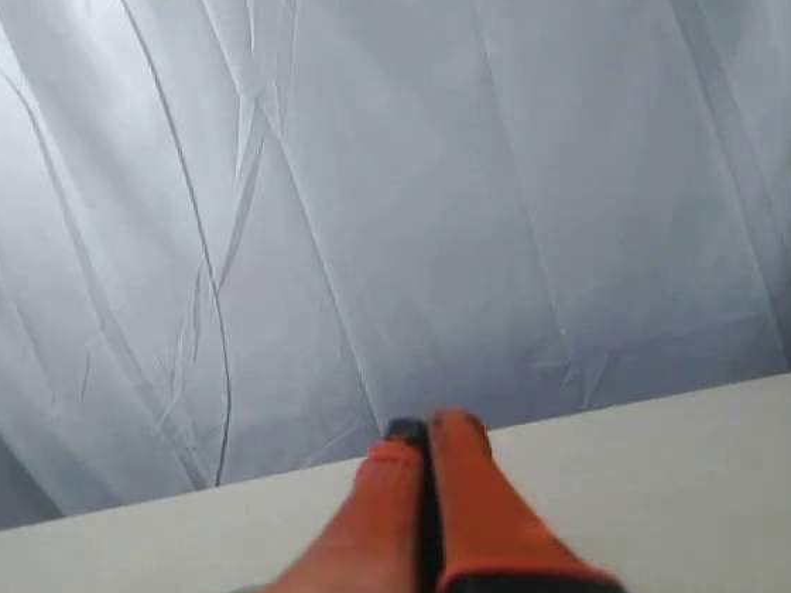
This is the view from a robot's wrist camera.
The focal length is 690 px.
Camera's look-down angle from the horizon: 13 degrees
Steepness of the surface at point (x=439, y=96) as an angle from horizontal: 89 degrees
